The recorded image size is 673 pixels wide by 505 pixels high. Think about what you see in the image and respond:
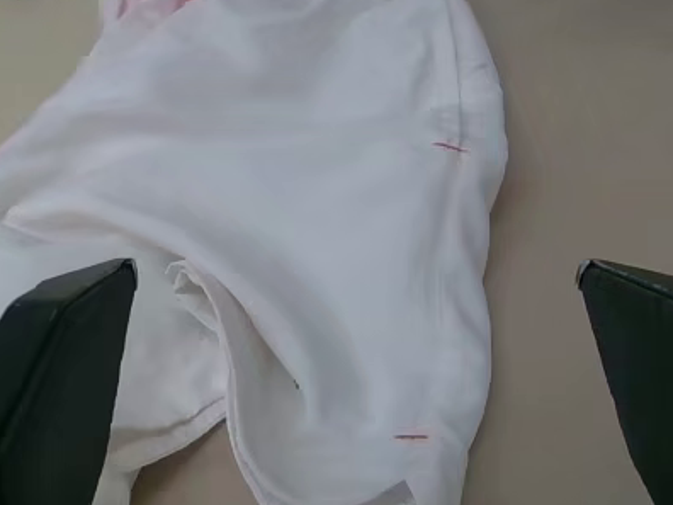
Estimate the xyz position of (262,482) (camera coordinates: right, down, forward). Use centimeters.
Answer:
(-2.1, 6.4, 18.6)

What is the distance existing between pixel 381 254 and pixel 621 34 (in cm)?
15.5

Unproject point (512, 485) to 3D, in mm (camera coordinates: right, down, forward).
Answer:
(46, 61, 178)

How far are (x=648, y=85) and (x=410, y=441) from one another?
174 mm

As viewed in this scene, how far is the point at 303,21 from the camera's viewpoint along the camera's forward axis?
12.88 inches

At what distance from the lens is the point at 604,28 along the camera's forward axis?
0.989ft

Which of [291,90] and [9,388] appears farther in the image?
[291,90]

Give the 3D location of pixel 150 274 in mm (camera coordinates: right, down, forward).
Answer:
(-70, 8, 245)

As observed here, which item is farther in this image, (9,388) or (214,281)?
(214,281)

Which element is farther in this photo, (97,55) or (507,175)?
(97,55)

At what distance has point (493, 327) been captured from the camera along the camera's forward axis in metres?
0.212

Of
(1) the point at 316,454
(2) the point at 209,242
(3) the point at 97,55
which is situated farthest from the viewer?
(3) the point at 97,55

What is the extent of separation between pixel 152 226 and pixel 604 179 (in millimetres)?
163

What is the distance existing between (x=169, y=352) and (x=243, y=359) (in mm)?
33

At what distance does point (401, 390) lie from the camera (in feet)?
0.658

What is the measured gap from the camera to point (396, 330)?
0.704 ft

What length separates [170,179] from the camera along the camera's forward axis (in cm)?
27.2

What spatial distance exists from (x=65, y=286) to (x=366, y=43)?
0.829 feet

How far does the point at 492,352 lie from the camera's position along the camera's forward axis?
20.7 centimetres

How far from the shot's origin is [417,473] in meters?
0.182

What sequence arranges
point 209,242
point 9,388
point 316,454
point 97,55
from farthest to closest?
point 97,55, point 209,242, point 316,454, point 9,388

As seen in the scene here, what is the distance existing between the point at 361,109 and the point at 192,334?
0.121 metres

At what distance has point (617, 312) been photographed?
0.322 feet
